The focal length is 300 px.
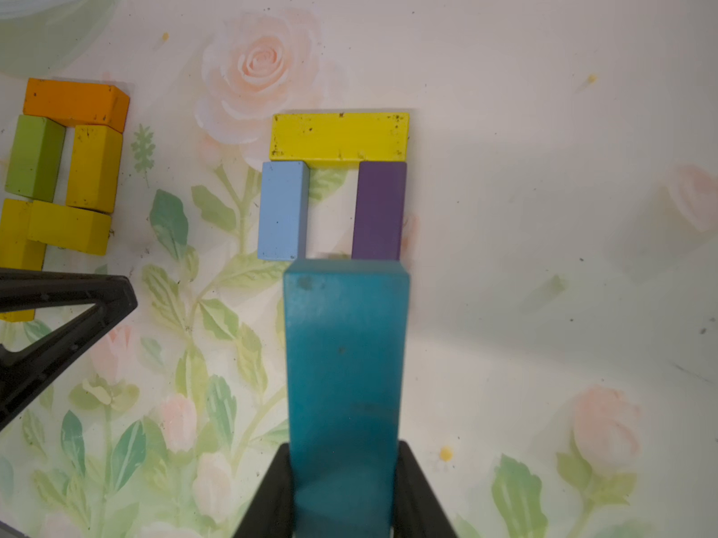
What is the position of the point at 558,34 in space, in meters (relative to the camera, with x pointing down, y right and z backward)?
(-0.130, 0.118, -0.191)

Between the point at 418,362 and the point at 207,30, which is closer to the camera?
the point at 418,362

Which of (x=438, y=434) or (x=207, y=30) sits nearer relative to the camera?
(x=438, y=434)

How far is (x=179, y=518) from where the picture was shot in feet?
0.68

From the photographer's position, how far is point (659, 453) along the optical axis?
0.562ft

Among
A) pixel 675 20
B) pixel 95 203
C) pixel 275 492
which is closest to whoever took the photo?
pixel 275 492

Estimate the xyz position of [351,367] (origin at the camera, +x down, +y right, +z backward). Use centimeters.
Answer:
(2.2, -0.2, -7.1)

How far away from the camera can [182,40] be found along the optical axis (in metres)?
0.23

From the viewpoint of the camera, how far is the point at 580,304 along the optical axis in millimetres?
181

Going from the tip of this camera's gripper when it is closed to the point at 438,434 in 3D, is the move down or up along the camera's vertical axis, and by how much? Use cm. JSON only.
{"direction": "down", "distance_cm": 4.1}

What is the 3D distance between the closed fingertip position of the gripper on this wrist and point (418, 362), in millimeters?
106

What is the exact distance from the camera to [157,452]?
0.21 meters

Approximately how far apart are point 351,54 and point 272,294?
161mm

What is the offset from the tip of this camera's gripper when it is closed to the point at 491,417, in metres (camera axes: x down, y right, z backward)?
(0.029, 0.084, -0.089)

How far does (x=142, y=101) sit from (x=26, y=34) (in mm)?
136

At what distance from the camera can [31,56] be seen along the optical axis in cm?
24.7

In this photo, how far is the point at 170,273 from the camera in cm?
21.8

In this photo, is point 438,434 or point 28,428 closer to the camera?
point 438,434

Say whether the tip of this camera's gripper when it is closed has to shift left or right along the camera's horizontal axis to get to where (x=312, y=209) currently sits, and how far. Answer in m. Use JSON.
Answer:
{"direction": "left", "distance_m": 0.028}

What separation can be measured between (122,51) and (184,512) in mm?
333

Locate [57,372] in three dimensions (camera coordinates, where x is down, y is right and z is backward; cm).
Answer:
(4.6, -14.3, -13.3)

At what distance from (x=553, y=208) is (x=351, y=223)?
4.75 inches

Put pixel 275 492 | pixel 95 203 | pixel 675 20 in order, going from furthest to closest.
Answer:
pixel 95 203, pixel 675 20, pixel 275 492

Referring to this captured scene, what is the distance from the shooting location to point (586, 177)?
185 mm

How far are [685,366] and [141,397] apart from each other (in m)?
0.34

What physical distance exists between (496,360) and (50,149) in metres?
0.36

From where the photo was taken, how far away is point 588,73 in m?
0.19
